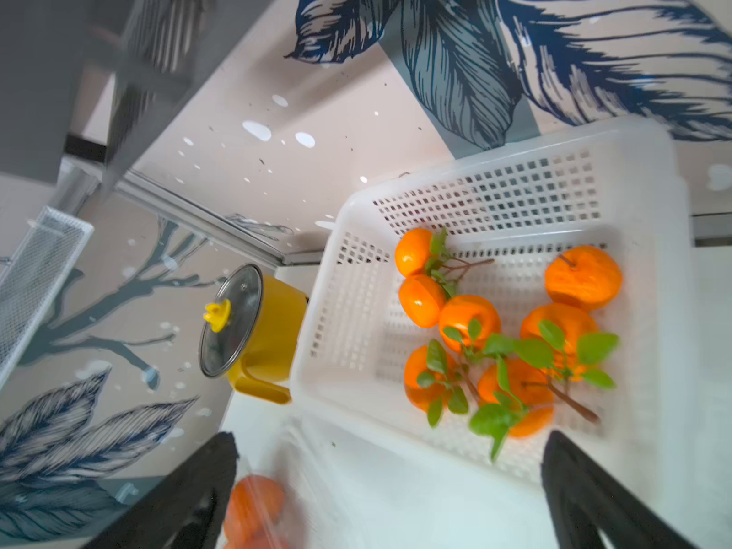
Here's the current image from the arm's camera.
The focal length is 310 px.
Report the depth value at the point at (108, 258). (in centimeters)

Approx. 58.1 cm

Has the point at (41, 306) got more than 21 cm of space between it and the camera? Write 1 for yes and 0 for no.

1

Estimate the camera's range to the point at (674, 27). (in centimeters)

Approx. 16.8 cm

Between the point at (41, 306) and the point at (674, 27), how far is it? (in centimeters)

Approx. 74.4 cm

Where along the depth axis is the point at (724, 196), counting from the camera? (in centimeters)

Approx. 24.0 cm

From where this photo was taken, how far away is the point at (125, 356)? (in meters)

Approx. 0.598 m

